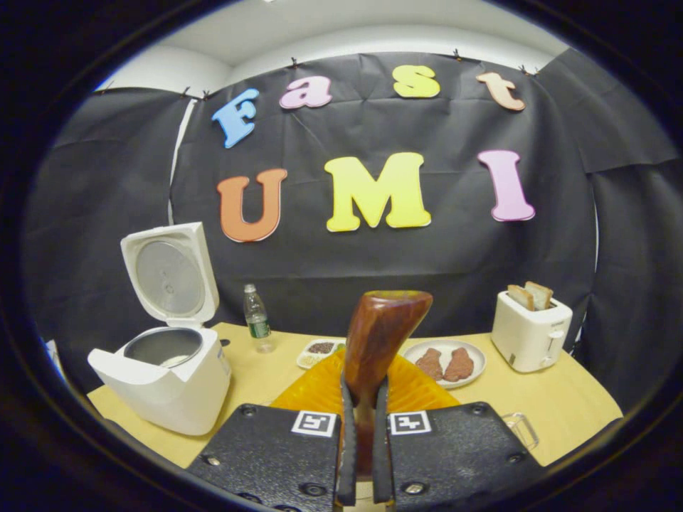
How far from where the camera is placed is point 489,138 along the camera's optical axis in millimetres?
609

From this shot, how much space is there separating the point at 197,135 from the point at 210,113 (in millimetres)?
144

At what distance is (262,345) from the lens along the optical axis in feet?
1.943

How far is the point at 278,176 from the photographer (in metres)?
0.806

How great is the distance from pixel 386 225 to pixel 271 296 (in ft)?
1.747

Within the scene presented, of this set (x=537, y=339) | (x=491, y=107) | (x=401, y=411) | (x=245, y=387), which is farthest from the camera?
(x=491, y=107)

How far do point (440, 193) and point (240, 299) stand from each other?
2.906 feet

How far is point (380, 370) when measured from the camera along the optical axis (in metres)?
0.087

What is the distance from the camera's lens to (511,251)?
2.081 ft

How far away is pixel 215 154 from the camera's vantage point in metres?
0.790

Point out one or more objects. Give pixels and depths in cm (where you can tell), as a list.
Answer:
- white toaster (531,330): 32.0 cm
- wooden spoon (381,330): 8.3 cm
- rice cooker (166,381)
- water bottle (255,312)

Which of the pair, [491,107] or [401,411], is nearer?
[401,411]

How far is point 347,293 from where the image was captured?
82.1 centimetres

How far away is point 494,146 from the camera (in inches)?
23.96

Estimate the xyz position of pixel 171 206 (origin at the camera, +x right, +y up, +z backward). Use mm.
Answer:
(-788, 260, -812)

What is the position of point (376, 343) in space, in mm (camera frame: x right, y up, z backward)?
(14, -39, -84)

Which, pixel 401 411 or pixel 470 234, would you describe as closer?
pixel 401 411

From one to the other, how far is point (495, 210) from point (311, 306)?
0.783 m
